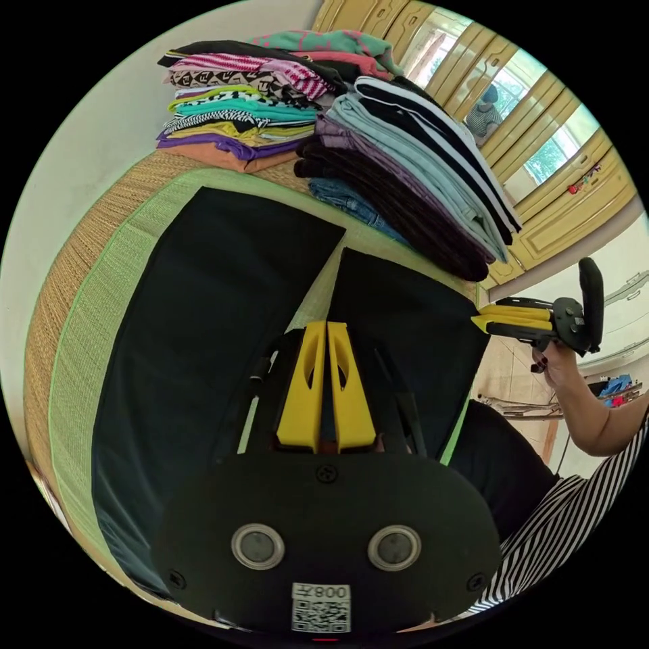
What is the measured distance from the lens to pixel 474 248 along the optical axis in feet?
0.952

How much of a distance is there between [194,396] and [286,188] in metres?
0.411

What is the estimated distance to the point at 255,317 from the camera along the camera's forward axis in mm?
251

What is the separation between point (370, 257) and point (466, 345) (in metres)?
0.253

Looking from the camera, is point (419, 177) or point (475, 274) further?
point (475, 274)

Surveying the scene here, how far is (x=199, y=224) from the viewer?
262 mm

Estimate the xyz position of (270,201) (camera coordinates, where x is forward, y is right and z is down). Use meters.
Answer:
(0.302, -0.107, -0.243)

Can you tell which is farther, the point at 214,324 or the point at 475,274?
the point at 475,274

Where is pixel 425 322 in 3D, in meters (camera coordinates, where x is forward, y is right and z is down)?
(0.307, 0.174, -0.014)

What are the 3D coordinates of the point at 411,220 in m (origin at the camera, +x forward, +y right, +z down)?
(0.291, 0.154, -0.198)

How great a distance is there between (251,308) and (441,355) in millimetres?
319

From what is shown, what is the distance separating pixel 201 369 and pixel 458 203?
0.491 meters

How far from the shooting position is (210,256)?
254mm

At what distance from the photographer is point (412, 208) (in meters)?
0.274

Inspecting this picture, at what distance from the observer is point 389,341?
0.931 feet

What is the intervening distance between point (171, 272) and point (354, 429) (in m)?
0.335

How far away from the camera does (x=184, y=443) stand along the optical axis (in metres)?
0.188

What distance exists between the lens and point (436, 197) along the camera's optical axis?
0.251 metres

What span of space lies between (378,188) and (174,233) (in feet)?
1.207

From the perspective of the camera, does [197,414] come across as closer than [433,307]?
Yes

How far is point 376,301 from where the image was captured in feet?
0.976
